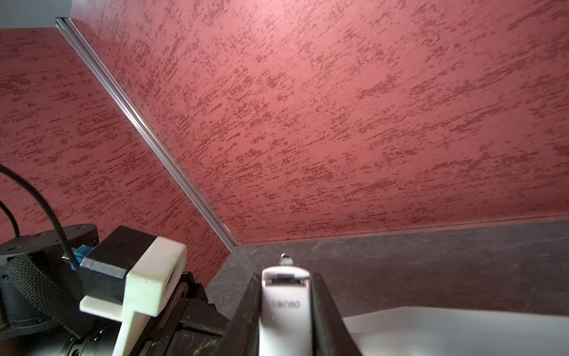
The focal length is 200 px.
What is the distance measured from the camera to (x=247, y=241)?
879 mm

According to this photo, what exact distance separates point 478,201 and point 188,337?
0.53 meters

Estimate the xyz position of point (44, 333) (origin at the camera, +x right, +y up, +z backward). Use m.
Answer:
(-0.200, -0.126, -0.169)

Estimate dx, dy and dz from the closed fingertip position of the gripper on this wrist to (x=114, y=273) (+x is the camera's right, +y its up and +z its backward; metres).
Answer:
(-0.089, 0.002, -0.011)

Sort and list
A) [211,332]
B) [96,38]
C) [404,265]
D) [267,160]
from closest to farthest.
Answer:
[211,332], [404,265], [267,160], [96,38]

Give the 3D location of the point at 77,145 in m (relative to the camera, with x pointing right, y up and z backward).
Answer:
(-0.617, 0.080, -0.604)

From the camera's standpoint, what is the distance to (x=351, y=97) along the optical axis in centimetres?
39.5

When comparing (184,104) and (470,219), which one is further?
(184,104)

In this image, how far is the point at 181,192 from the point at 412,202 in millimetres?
789

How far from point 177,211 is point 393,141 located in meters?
0.76

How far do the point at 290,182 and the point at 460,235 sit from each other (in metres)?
0.39

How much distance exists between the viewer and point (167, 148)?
768 millimetres

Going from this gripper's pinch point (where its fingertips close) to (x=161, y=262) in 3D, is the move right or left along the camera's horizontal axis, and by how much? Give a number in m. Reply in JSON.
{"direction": "left", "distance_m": 0.071}

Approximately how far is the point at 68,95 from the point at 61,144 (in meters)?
0.15

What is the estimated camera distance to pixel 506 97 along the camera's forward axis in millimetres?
305

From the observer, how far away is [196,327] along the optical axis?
0.518 ft

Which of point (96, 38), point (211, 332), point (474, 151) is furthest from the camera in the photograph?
point (96, 38)

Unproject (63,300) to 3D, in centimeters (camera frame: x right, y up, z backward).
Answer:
(-17.1, -9.3, -15.7)

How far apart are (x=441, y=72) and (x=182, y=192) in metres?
0.85

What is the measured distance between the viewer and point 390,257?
1.472 ft

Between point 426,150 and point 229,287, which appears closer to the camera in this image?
point 426,150

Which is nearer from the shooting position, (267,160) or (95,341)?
(95,341)

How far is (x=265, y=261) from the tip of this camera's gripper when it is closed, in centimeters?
63.2

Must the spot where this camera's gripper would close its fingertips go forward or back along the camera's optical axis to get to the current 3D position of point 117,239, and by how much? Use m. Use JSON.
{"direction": "forward", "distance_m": 0.025}

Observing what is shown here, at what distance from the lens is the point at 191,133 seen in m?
0.66

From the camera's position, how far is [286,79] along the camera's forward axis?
43.2 centimetres

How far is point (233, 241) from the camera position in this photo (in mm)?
905
